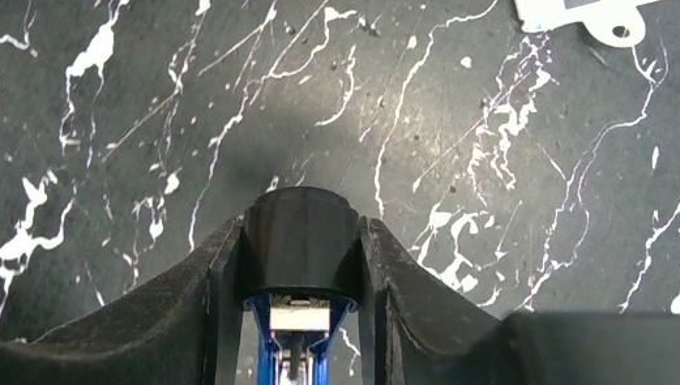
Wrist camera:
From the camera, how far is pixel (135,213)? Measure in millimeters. 259 mm
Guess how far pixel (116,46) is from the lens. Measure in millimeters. 250 mm
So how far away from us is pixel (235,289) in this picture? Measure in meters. 0.135 m
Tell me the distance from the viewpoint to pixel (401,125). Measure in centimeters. 26.2 cm
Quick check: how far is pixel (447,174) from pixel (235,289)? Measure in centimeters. 15.4 cm
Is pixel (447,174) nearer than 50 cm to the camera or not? yes
